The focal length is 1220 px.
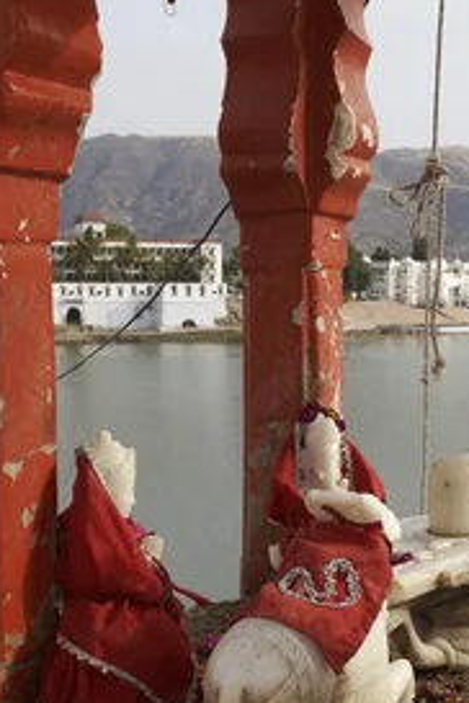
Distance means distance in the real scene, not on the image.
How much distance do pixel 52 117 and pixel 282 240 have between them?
174cm

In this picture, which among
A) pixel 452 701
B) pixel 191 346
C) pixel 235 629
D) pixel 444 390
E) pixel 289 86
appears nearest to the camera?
pixel 235 629

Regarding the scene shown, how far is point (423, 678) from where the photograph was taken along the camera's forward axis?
13.6 feet

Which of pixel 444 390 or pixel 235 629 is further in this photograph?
pixel 444 390

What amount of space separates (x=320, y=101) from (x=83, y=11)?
1696 millimetres

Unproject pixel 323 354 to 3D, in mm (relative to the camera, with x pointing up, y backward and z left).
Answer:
(-10, -5031, -368)

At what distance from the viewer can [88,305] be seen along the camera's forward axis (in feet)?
188

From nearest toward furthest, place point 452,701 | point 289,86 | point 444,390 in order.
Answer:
point 452,701
point 289,86
point 444,390

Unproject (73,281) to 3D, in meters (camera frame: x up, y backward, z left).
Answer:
(3.40, -60.44, 7.79)

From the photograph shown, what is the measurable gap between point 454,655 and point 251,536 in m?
1.15

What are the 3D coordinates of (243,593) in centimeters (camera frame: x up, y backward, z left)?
(-102, -517, -4)

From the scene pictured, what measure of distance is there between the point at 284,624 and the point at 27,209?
1326mm

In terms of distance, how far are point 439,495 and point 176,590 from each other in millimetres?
1573

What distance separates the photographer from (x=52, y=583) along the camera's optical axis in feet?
11.7

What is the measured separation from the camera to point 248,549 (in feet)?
16.8

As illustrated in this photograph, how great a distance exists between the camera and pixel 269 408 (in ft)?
16.5

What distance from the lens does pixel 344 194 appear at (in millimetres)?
4974

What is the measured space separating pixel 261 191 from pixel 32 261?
167 centimetres

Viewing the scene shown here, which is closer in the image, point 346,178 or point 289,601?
point 289,601

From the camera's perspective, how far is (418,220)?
23.5 feet

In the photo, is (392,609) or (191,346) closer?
(392,609)

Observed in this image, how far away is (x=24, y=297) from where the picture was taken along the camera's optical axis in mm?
3420

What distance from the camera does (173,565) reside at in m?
17.9
